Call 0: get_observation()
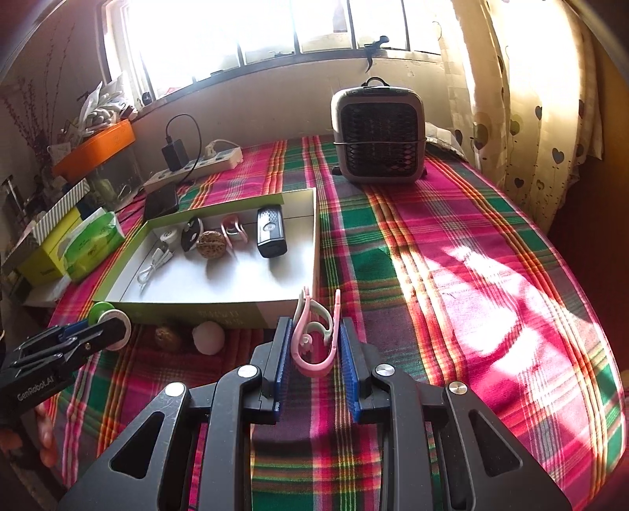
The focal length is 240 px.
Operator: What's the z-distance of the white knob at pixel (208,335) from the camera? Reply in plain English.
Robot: The camera sees the white knob at pixel (208,335) at a depth of 15.8 cm.
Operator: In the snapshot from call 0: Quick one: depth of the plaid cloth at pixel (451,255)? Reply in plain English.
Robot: From the lens, the plaid cloth at pixel (451,255) is about 20.3 cm away.
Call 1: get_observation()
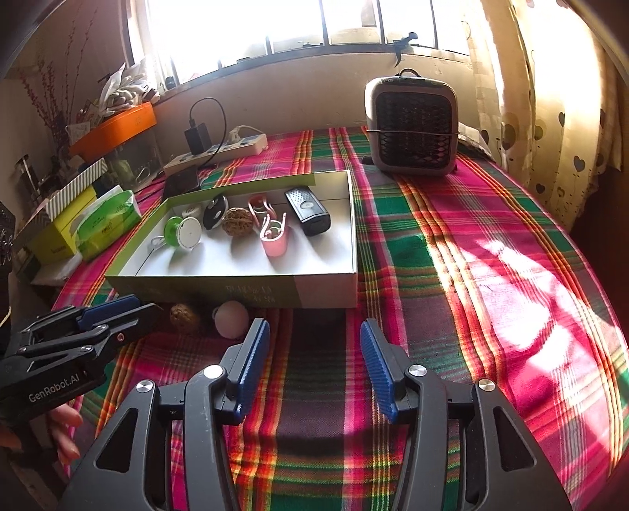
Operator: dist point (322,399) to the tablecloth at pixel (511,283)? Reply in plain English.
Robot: The straight-line distance between point (322,399) and the tablecloth at pixel (511,283) is 17.3 cm.
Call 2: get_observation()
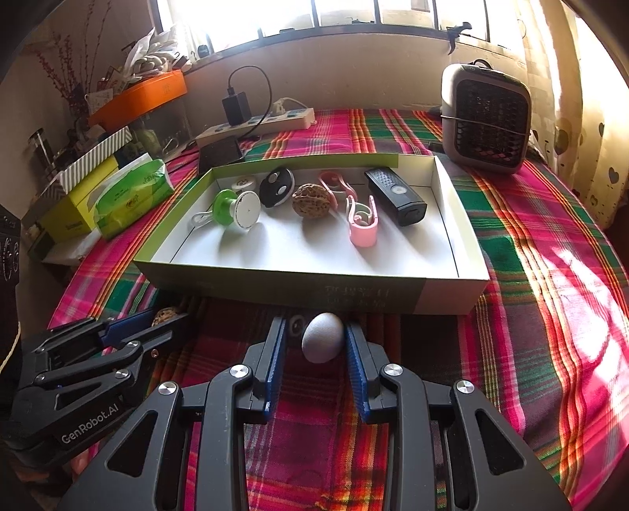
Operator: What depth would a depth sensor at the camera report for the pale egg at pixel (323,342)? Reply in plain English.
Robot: The pale egg at pixel (323,342) sits 10.6 cm from the camera.
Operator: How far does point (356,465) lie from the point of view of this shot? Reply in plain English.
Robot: The estimated depth of point (356,465) from the camera is 8.5 cm.
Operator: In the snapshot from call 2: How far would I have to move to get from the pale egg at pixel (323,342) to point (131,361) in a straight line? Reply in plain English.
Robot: The actual distance between the pale egg at pixel (323,342) and point (131,361) is close to 9.6 cm.
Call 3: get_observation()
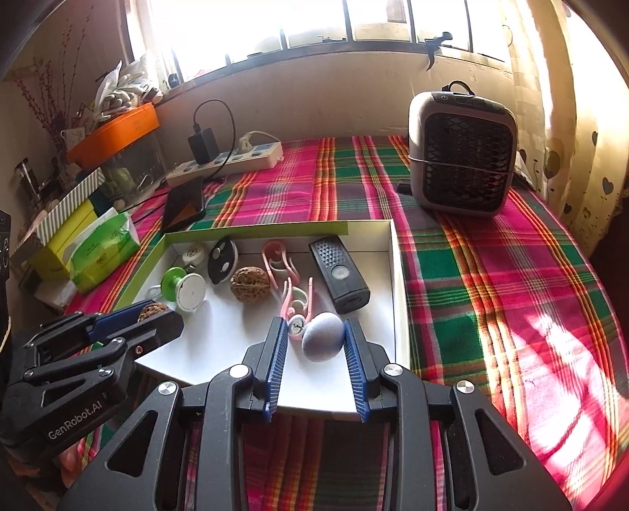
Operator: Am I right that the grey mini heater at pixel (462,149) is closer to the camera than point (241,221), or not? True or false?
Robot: True
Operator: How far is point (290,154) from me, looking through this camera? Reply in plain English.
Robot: The range from the camera to point (290,154) is 43.4 cm.
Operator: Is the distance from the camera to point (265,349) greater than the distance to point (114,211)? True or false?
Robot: False
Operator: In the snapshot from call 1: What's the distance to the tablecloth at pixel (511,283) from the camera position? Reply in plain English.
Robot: The range from the camera to the tablecloth at pixel (511,283) is 15.1 cm.
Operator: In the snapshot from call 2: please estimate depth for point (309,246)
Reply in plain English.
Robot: Point (309,246) lies at roughly 18.5 cm from the camera.
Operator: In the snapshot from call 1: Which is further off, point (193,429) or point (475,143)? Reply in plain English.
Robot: Looking at point (193,429) and point (475,143), the one further back is point (475,143).
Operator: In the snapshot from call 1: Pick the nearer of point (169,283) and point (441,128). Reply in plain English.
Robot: Looking at point (169,283) and point (441,128), what sits nearer the lens is point (169,283).
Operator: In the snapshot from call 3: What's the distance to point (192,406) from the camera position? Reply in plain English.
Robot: Looking through the camera, point (192,406) is about 6.1 cm away.
